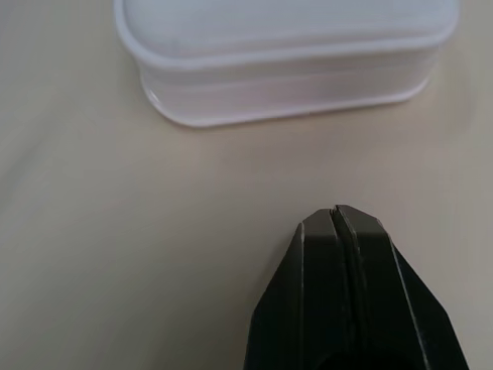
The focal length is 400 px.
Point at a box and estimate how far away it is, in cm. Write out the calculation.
Pixel: (284, 12)
Edges: (118, 33), (451, 33)
Size in pixels = 451 − 118 = 333 px
True size ≈ 7.6 cm
Depth = focal length × true size / size in pixels = 400 × 7.6 / 333 = 9.1 cm
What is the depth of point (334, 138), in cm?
11.0
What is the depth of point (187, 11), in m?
0.087
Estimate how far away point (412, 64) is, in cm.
10.0
